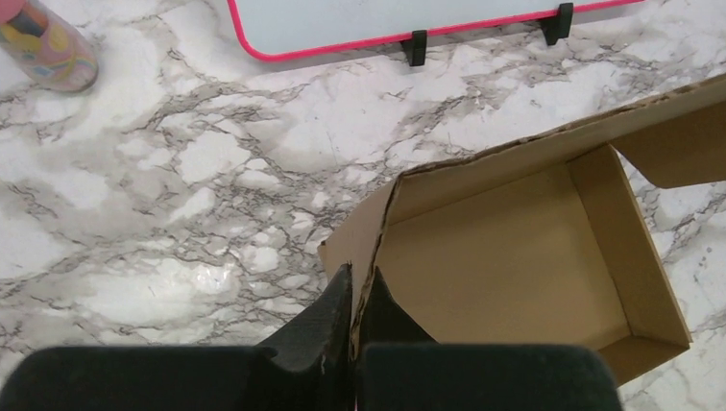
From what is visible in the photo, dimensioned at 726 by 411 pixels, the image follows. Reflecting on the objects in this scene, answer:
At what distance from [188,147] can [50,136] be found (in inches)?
4.14

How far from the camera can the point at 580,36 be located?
16.88 inches

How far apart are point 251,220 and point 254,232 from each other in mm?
11

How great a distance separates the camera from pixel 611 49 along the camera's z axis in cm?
43.2

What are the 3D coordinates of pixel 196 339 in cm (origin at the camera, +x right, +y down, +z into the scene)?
(-13.3, 10.7, 33.4)

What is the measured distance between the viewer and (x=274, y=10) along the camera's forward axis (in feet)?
1.09

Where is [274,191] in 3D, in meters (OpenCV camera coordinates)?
(-0.076, -0.012, 0.360)

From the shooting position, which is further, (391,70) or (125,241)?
(391,70)

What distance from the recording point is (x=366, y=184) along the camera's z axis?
371 millimetres

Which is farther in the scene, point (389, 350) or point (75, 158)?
point (75, 158)

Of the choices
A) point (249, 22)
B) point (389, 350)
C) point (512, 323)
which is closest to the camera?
point (389, 350)

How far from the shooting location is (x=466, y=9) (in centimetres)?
37.1

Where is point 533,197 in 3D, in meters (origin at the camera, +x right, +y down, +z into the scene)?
(0.160, -0.008, 0.383)

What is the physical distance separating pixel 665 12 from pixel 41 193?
63.3cm

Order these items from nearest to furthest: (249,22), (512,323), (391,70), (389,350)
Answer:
(389,350)
(249,22)
(512,323)
(391,70)

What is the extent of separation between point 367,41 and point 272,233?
7.29 inches

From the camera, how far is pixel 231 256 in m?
0.35

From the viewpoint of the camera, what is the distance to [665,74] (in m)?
0.44

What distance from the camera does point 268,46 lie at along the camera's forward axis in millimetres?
349

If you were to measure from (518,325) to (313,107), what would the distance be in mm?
269

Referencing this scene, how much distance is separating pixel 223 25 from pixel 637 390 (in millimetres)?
511

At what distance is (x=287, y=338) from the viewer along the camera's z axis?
0.270 ft

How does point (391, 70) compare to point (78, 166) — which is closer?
point (78, 166)
